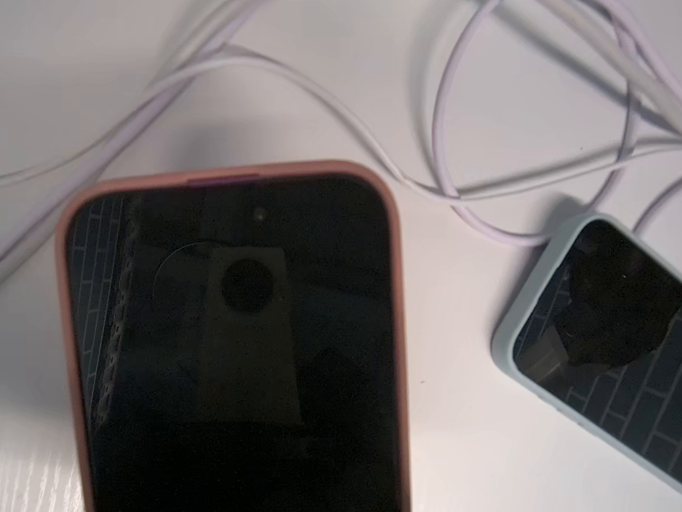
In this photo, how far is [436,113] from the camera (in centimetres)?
18.0

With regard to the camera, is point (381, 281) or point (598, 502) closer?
point (381, 281)

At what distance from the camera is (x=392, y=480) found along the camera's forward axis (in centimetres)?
8.2

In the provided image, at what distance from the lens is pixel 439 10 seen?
185 mm

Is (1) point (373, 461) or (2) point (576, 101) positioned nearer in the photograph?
(1) point (373, 461)

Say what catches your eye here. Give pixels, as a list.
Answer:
- orange case [238,362]

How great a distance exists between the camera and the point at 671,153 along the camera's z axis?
0.23 meters

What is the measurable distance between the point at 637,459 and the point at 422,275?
12.7cm

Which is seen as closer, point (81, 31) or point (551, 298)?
point (81, 31)

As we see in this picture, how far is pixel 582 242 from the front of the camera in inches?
7.48

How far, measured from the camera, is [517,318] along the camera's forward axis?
0.18 m

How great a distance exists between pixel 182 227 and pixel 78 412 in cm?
4.3

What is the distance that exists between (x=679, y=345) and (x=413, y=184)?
0.14 metres

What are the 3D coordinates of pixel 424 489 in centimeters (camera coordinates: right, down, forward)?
(3.5, 9.5, 16.9)

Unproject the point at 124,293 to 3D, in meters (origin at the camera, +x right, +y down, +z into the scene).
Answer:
(-0.046, 0.007, 0.074)

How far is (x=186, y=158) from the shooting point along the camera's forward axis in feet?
0.45

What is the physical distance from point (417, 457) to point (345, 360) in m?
0.11

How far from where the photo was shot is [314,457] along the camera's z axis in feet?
0.26
